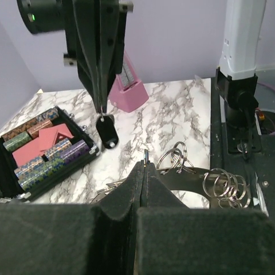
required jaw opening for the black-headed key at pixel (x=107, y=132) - 2 centimetres.
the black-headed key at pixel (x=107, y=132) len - 5 centimetres.
